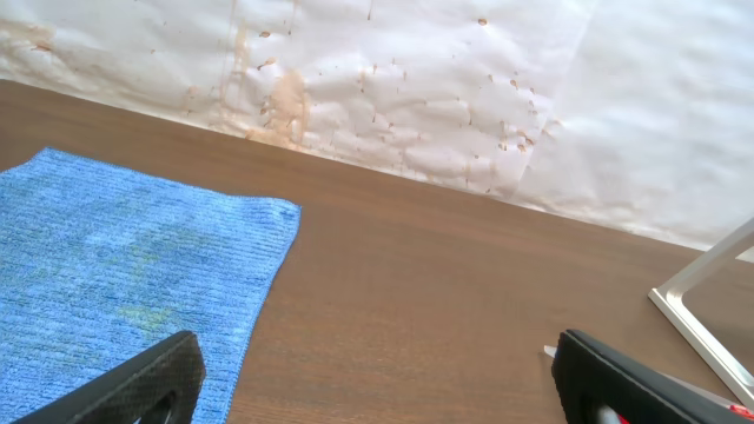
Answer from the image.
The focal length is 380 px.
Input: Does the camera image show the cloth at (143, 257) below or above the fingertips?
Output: above
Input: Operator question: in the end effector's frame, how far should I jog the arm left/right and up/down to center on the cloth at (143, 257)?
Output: left: 213 millimetres, down: 111 millimetres
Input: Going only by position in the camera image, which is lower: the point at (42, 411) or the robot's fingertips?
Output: the point at (42, 411)
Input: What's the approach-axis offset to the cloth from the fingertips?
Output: roughly 200 millimetres
